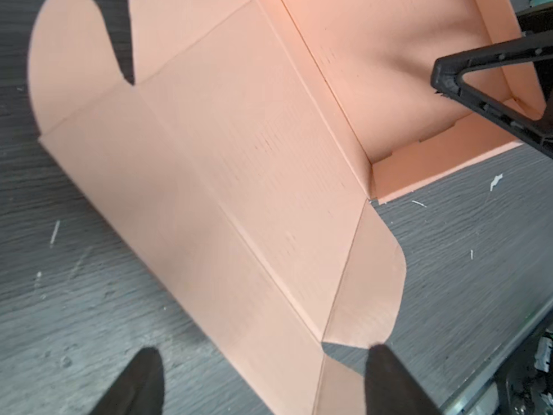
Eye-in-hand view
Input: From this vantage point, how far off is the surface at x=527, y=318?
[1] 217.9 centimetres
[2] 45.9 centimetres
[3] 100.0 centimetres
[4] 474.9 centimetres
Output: [2]
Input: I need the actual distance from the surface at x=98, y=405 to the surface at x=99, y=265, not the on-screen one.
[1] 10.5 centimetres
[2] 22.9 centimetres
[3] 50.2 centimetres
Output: [1]
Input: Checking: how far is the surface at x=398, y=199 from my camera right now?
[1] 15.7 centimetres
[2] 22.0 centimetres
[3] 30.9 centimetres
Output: [3]
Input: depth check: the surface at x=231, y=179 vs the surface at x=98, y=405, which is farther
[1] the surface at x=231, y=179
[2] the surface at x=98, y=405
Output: [1]
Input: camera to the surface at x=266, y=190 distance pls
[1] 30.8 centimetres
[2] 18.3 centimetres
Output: [2]
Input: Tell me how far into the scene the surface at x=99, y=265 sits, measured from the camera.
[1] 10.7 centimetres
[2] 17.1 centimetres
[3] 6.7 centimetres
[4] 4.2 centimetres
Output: [2]
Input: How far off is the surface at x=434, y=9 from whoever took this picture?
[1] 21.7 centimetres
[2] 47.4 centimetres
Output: [1]
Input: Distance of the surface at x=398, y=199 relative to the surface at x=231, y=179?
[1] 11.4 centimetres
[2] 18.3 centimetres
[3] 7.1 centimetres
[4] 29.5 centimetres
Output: [2]
